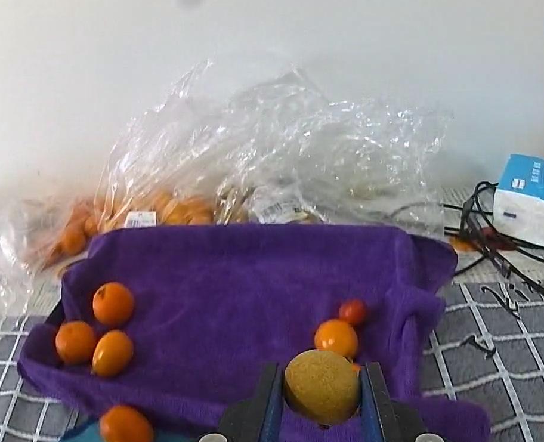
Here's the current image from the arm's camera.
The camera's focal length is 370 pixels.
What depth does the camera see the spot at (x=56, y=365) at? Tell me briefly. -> Looks like 11.1 in.
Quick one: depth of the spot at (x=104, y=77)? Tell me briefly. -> 18.1 in, roughly.
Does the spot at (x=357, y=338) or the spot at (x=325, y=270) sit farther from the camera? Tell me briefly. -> That would be the spot at (x=325, y=270).
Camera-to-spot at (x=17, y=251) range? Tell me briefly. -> Approximately 15.7 in.
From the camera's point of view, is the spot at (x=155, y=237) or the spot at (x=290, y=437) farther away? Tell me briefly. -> That's the spot at (x=155, y=237).
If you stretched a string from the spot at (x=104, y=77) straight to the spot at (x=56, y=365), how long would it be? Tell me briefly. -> Somewhere around 14.9 in.
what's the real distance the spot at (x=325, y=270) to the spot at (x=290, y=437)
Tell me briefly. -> Approximately 7.0 in.
